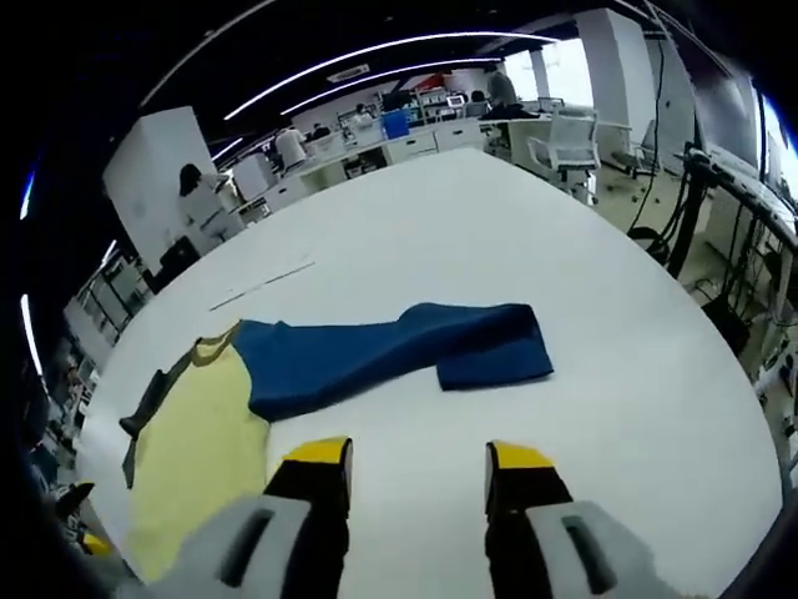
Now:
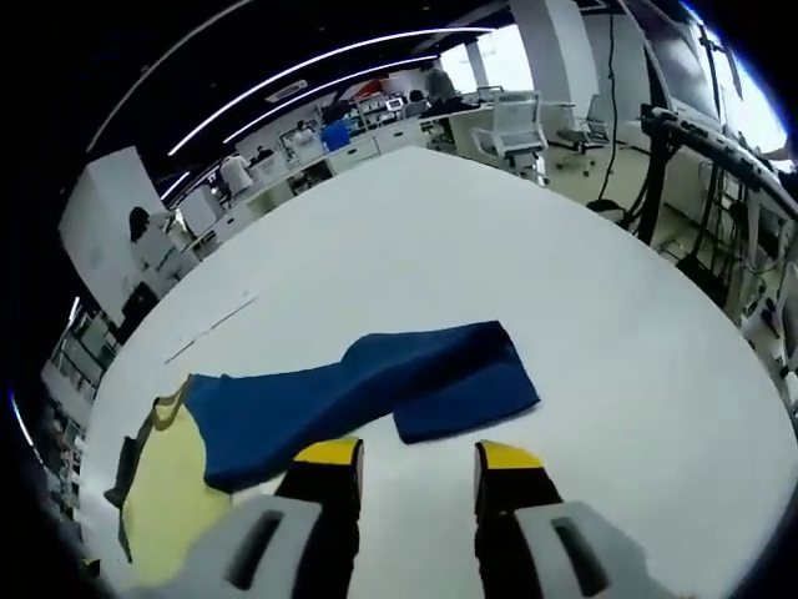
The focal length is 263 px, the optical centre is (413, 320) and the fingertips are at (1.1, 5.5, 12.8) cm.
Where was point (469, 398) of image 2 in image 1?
[498, 361]
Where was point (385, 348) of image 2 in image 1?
[436, 315]
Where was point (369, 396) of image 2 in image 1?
[418, 349]
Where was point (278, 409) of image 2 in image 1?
[331, 355]
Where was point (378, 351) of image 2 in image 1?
[429, 316]
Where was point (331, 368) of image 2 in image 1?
[387, 325]
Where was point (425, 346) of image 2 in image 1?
[469, 316]
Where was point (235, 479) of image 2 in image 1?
[278, 410]
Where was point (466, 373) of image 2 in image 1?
[498, 342]
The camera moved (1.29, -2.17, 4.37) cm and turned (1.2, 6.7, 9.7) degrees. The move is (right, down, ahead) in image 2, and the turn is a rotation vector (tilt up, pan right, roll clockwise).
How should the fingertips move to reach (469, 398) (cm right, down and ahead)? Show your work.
Match in image 1: (498, 361)
Lens distortion: small
With the camera's turn undone = (498, 361) rotated by (-1.2, -6.7, -9.7) degrees = (471, 353)
Disparity in y = 353 - 398 = -45 px
Pixels from centre = 353 - 320 = 33 px
Depth = (focal length * move down - pixels from centre * move ahead) / disparity = (263 * (-2.17) - 33 * 4.37) / (-45) = (-570.71 - 144.21) / (-45) = -714.92 / (-45) = 15.9 cm
Right of the camera ~ 3.5 cm
Down from the camera ~ 4.9 cm
From the fingertips = (right, down, depth) - fingertips = (3.5, 4.9, 15.9) - (1.1, 5.5, 12.8) = (2.4, -0.6, 3.1) cm
Is that point where the fingertips would close? no
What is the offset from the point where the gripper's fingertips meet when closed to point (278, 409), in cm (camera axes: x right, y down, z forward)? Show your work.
Match in image 1: (331, 355)
Lens distortion: too large to triangulate
Depth by eye ~ 19.1 cm
Right of the camera ~ -11.3 cm
Down from the camera ~ 7.5 cm
From the fingertips = (right, down, depth) - fingertips = (-11.3, 7.5, 19.1) - (1.1, 5.5, 12.8) = (-12.4, 2.0, 6.3) cm
Is that point where the fingertips would close? no
